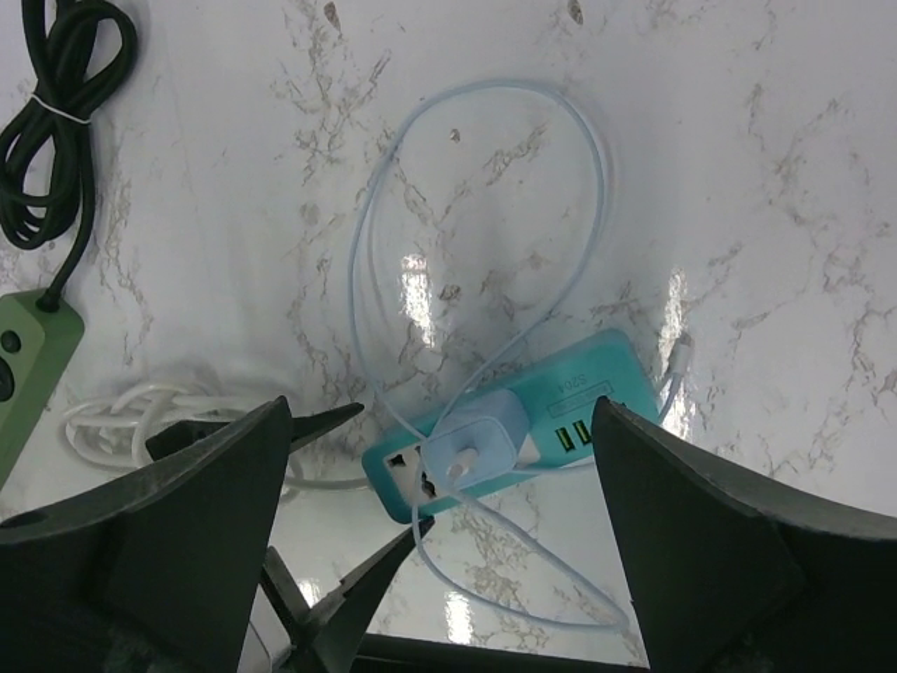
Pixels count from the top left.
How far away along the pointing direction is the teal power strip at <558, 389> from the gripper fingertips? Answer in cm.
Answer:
I'd say 7.4 cm.
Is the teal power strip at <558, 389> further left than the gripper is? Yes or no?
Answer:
No
